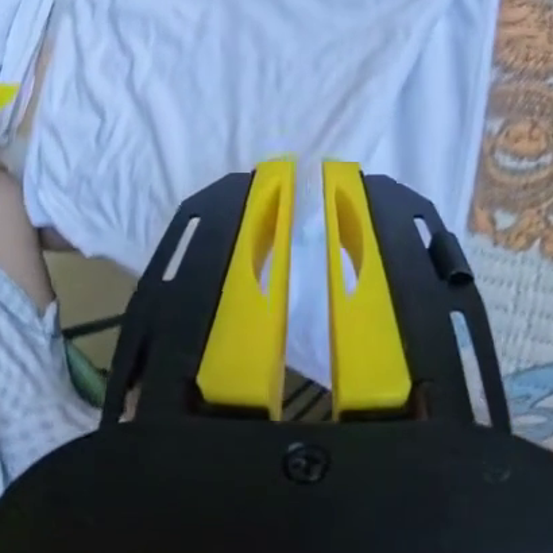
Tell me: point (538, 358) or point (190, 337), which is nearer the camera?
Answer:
Point (190, 337), it seems.
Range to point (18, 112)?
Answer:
Estimated at 45.2 centimetres.
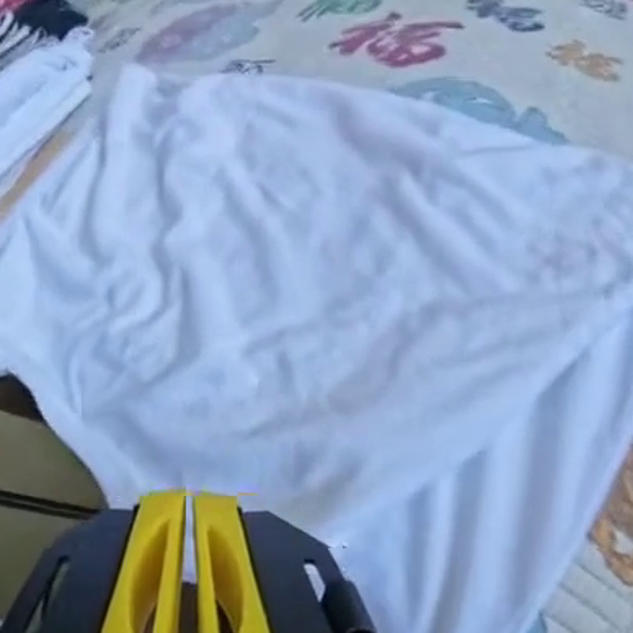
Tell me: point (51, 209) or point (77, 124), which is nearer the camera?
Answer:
Point (51, 209), it seems.
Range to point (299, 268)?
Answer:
Estimated at 27.6 centimetres.
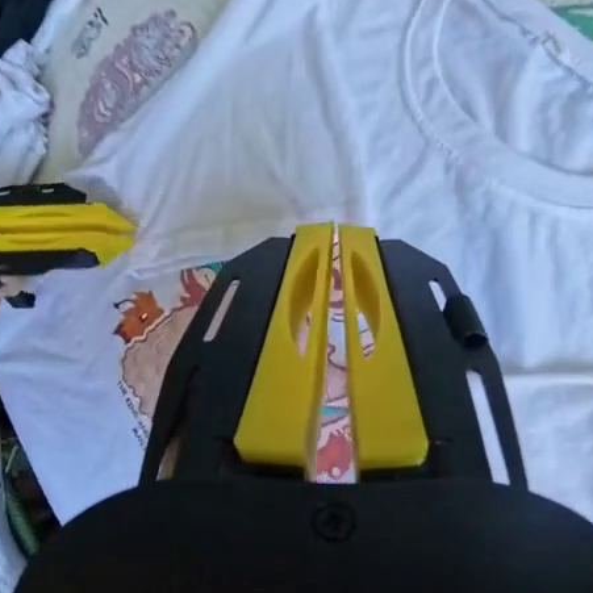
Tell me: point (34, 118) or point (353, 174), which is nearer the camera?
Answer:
Point (353, 174), it seems.
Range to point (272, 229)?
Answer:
Estimated at 21.0 centimetres.
